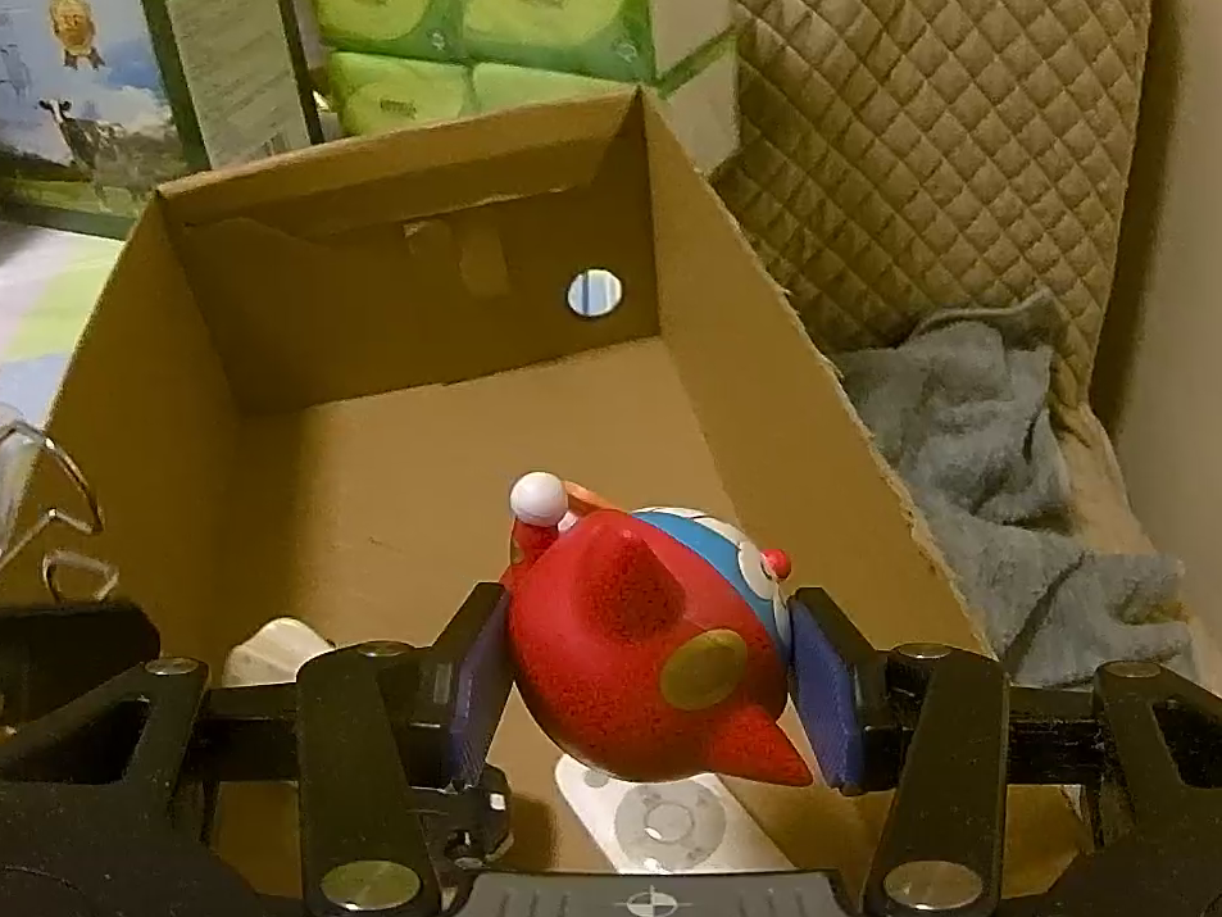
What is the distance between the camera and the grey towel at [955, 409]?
Approx. 0.731 metres
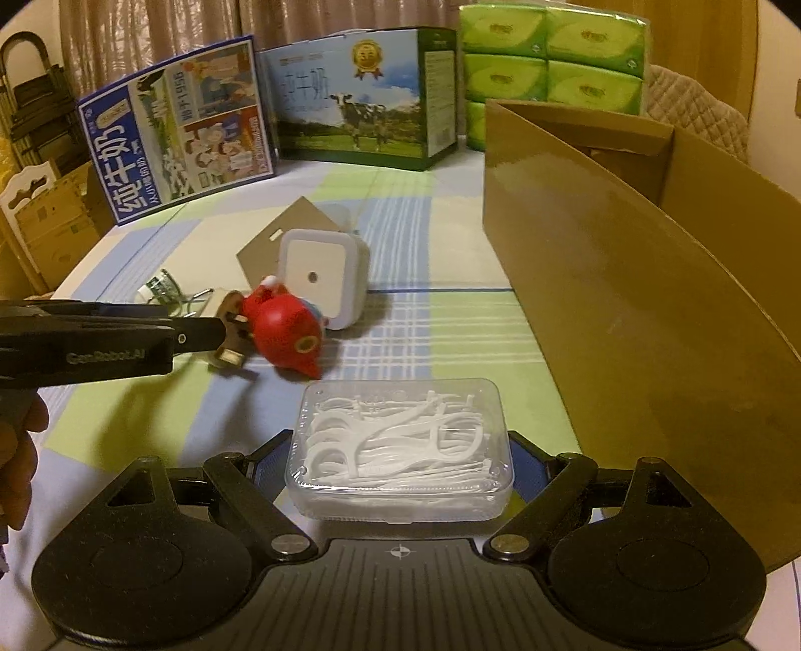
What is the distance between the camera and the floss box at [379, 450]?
Approx. 0.119 metres
